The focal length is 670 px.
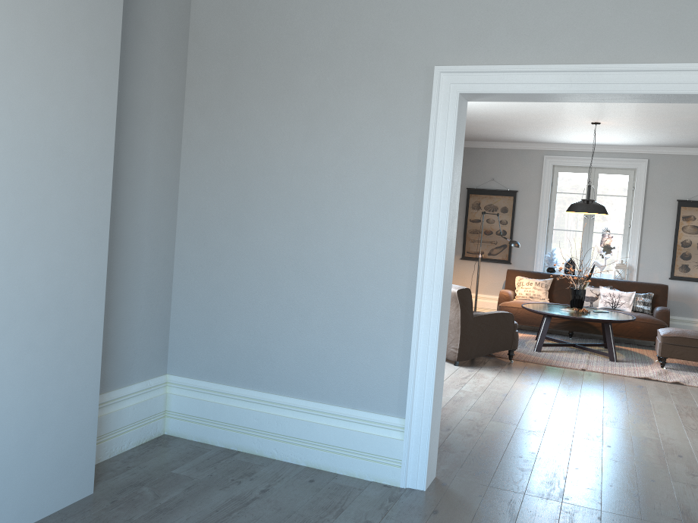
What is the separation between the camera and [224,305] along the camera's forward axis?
13.0ft

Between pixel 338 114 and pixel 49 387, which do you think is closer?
pixel 49 387

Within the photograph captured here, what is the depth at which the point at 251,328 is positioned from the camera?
3897 millimetres

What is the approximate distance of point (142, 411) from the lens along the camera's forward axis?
3857mm

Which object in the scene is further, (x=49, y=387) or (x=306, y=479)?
(x=306, y=479)

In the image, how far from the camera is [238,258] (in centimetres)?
391

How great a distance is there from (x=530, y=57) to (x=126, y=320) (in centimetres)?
254

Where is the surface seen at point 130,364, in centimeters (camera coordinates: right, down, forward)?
(-123, 58, 379)

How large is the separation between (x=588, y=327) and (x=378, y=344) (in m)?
5.97

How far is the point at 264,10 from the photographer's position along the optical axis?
3801 mm

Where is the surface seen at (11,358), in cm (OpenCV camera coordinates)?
(-134, 38, 265)

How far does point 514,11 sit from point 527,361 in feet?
15.4

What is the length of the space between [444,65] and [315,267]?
128cm

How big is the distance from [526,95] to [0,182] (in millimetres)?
2403

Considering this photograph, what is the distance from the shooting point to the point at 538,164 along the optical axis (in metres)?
10.3

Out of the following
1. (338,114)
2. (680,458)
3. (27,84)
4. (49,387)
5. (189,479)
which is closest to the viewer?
(27,84)

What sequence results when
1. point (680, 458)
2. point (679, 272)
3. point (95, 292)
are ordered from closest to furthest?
point (95, 292), point (680, 458), point (679, 272)

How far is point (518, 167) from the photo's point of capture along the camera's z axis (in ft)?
34.0

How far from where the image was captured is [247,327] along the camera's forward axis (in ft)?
12.8

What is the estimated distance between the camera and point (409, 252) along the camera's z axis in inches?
140

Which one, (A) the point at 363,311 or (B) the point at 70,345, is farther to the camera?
(A) the point at 363,311

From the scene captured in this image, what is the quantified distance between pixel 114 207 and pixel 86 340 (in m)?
0.81

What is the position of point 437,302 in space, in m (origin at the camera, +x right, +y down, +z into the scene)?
(0.46, 0.21, 3.49)
